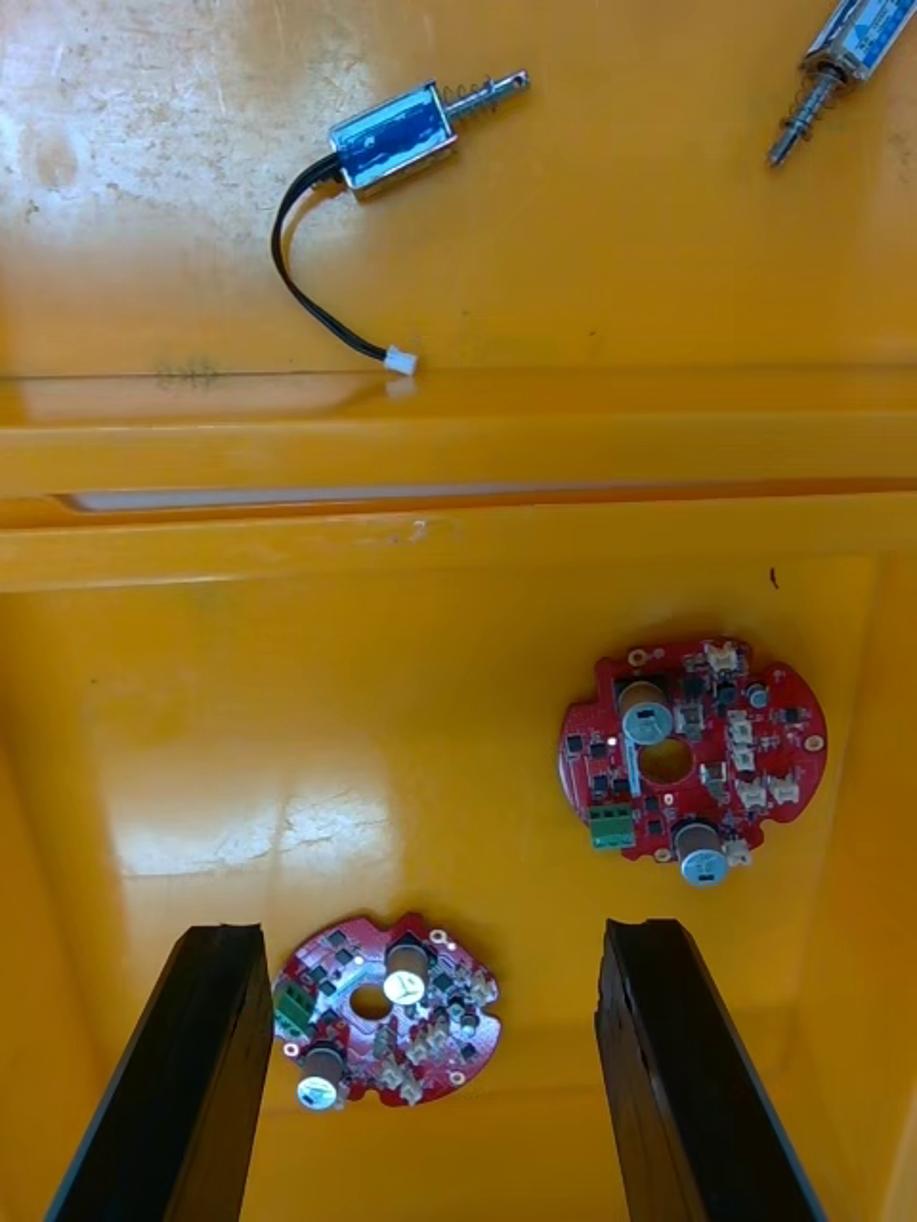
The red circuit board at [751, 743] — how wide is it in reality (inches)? approximately 3.6 inches
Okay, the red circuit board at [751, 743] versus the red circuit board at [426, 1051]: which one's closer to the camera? the red circuit board at [751, 743]
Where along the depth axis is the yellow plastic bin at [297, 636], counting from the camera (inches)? approximately 9.8 inches
